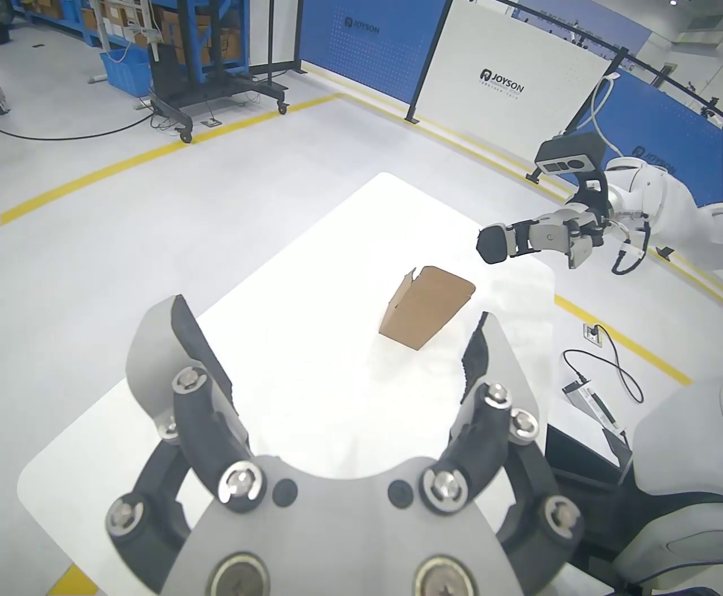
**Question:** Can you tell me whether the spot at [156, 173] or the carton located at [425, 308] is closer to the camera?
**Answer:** carton located at [425, 308]

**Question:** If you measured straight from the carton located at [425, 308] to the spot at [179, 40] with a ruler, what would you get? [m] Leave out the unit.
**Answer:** 2.82

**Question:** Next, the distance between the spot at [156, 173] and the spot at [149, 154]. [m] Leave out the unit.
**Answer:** 0.22

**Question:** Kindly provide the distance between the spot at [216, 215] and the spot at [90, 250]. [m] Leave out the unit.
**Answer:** 0.58

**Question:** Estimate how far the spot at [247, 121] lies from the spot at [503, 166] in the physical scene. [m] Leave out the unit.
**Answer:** 2.51

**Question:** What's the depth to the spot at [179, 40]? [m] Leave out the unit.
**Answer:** 1.86

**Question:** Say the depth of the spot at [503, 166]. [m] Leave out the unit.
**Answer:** 2.73

